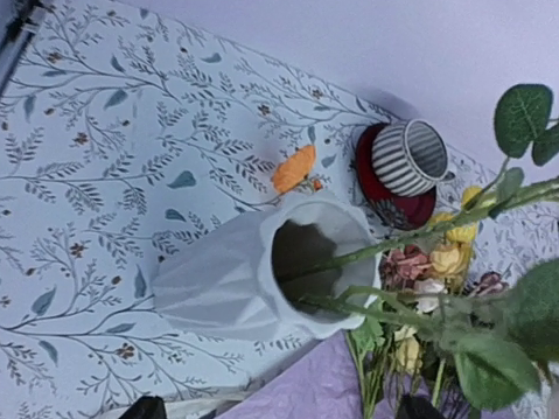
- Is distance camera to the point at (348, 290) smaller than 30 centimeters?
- Yes
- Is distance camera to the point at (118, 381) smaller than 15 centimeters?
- No
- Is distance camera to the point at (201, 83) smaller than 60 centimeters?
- Yes
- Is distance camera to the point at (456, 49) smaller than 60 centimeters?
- Yes
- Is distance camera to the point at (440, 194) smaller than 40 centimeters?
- No
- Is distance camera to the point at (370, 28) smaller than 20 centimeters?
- No
